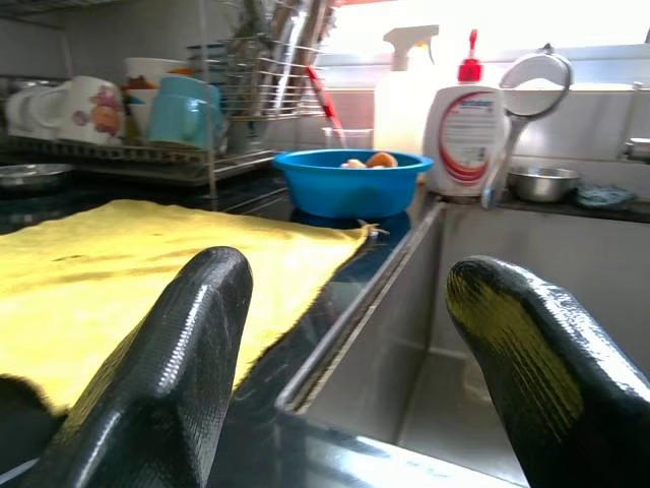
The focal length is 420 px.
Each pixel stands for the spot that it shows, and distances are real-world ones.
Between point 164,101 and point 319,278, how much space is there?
0.33 m

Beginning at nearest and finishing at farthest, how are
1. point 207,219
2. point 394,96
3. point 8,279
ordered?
point 8,279
point 207,219
point 394,96

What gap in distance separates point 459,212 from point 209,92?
33.6 centimetres

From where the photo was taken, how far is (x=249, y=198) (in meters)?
0.47

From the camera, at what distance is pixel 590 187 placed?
1.554 ft

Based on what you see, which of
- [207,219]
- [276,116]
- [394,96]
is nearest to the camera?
[207,219]

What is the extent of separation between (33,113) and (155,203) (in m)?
0.28

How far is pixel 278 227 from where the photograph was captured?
364 mm

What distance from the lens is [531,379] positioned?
0.223ft

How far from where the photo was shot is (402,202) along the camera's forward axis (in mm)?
403

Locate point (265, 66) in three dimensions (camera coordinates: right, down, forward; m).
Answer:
(-0.070, -0.195, 0.450)

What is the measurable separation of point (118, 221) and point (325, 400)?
0.29 metres

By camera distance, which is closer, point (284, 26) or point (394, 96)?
point (284, 26)

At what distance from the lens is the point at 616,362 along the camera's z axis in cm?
5.8

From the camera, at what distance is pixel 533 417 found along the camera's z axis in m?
0.07

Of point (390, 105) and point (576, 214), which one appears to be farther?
point (390, 105)

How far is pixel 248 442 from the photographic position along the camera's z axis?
13.6 cm

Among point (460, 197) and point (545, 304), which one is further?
point (460, 197)

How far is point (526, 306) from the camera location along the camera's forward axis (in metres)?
0.07

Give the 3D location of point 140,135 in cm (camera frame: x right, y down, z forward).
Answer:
(-28.0, -15.7, 60.1)

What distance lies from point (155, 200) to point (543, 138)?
476 mm

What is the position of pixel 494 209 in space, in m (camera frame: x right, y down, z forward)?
(0.202, -0.038, 0.493)

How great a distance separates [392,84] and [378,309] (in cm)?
36.8
